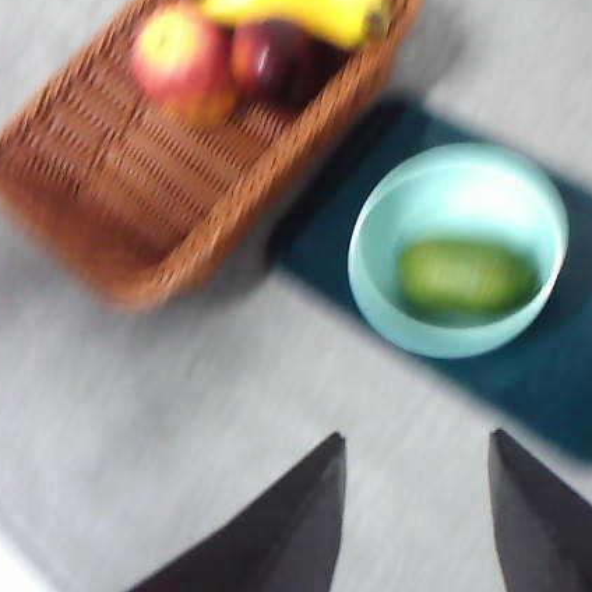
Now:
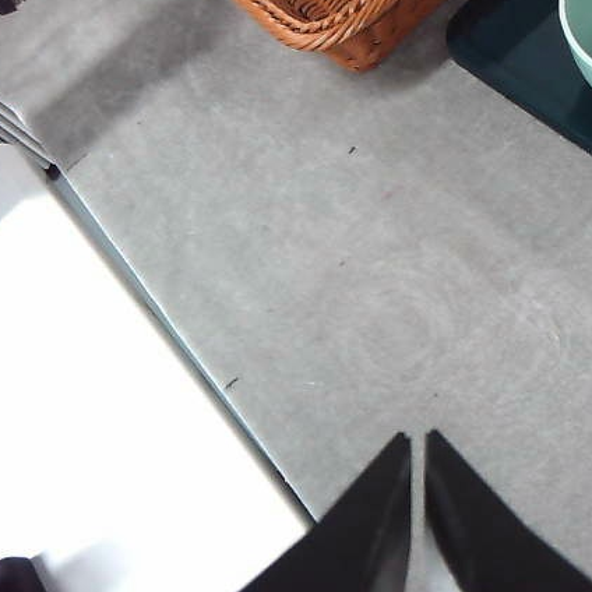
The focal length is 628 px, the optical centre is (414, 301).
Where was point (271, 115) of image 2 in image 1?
[109, 336]
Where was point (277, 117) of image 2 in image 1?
[115, 339]
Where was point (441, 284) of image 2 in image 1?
hidden
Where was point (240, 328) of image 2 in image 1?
[105, 566]
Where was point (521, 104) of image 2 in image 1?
[339, 316]
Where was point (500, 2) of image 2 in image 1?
[311, 215]
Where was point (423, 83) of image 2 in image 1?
[251, 297]
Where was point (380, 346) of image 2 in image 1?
hidden
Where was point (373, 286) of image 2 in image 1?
[226, 510]
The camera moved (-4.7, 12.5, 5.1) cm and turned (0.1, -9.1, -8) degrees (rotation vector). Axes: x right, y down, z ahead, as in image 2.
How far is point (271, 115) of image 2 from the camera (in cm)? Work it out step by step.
Match in image 1: (109, 336)
Lens distortion: small
With the camera's turn undone = (109, 336) rotated by (-0.1, 9.1, 8) degrees = (222, 301)
Parallax in y = 301 − 115 = 186 px
Pixels from centre = 301 − 301 = 0 px
Depth = (focal length × move down − pixels from centre × move ahead) ÷ parallax = (628 × 12.5 − 0 × 5.1) ÷ 186 = (7850 − 0) ÷ 186 = 7850 ÷ 186 = 42.2 cm
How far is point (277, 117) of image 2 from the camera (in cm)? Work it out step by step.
Match in image 1: (115, 339)
Lens distortion: small
With the camera's turn undone = (115, 339) rotated by (-0.1, 9.1, 8) degrees = (227, 305)
Parallax in y = 305 − 117 = 188 px
Pixels from centre = 305 − 301 = 4 px
Depth = (focal length × move down − pixels from centre × move ahead) ÷ parallax = (628 × 12.5 − 4 × 5.1) ÷ 188 = (7850 − 20.4) ÷ 188 = 7829.6 ÷ 188 = 41.6 cm
